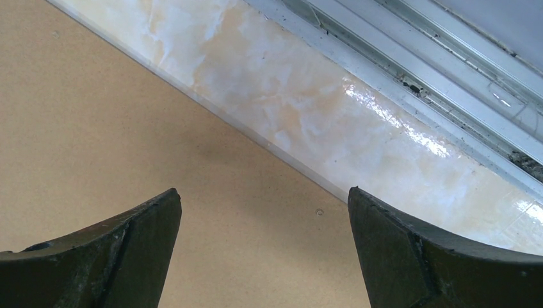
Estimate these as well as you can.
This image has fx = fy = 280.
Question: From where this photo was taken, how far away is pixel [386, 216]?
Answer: Roughly 10 cm

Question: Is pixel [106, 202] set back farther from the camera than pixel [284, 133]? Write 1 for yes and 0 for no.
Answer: 1

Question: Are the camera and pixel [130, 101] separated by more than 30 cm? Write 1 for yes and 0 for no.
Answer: 0

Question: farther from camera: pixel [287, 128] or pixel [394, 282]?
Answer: Pixel [287, 128]

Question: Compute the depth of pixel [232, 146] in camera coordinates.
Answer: Roughly 17 cm

